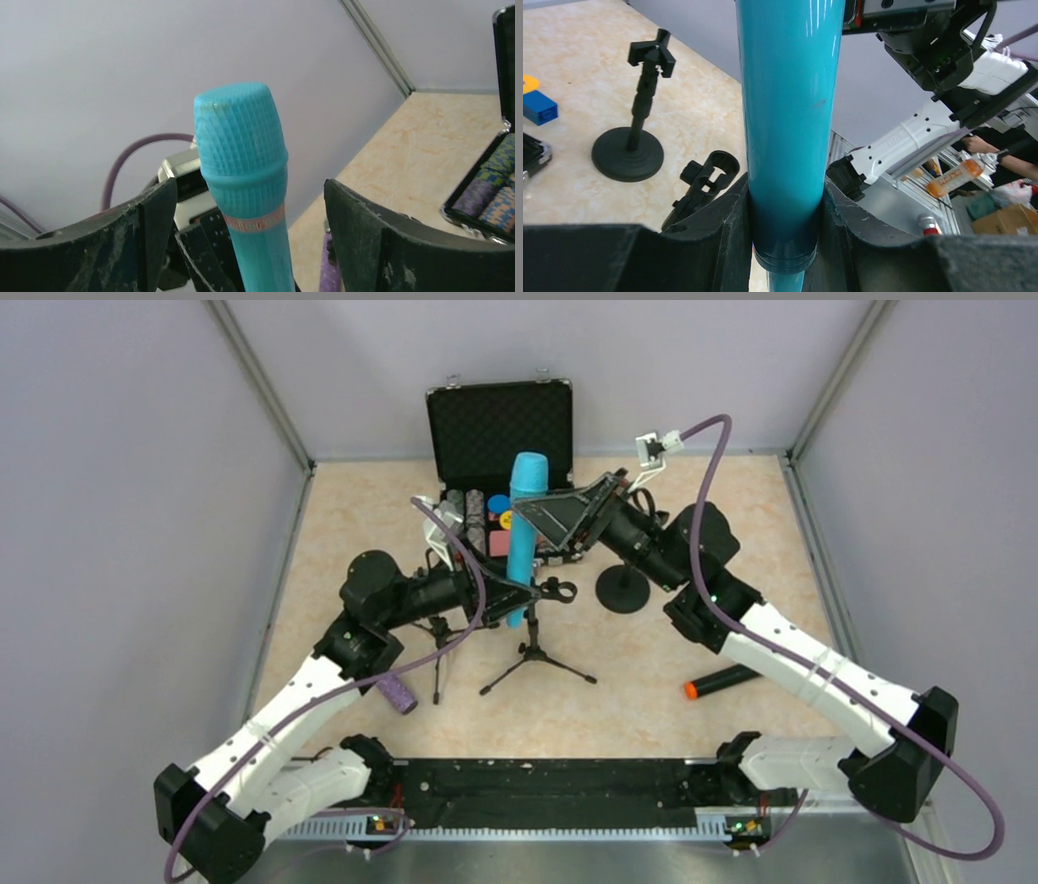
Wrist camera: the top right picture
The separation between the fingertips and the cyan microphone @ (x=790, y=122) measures 68 mm.
